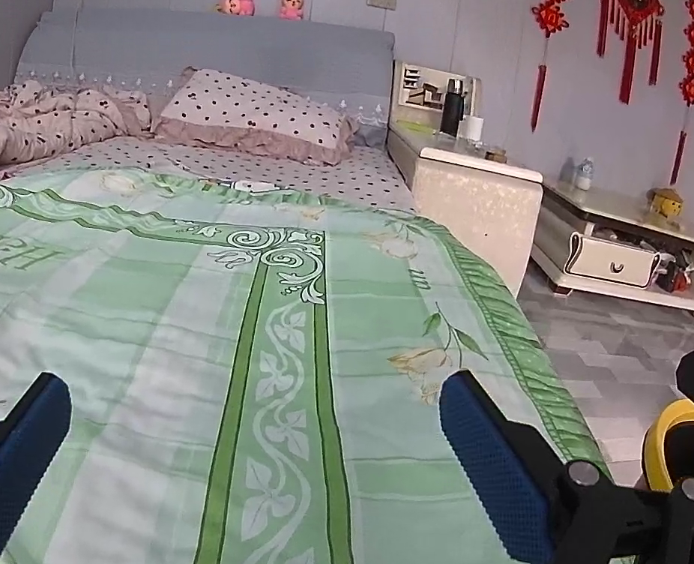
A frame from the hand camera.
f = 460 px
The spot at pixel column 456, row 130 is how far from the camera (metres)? Approx. 2.02 metres.
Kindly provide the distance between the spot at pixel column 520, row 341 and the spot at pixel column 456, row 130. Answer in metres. Approx. 1.67 metres.
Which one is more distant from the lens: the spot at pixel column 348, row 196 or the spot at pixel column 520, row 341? The spot at pixel column 348, row 196.
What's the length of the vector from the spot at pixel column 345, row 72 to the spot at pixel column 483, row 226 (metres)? Approx. 1.08 metres.
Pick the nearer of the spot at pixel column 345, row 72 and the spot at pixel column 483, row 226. The spot at pixel column 483, row 226.
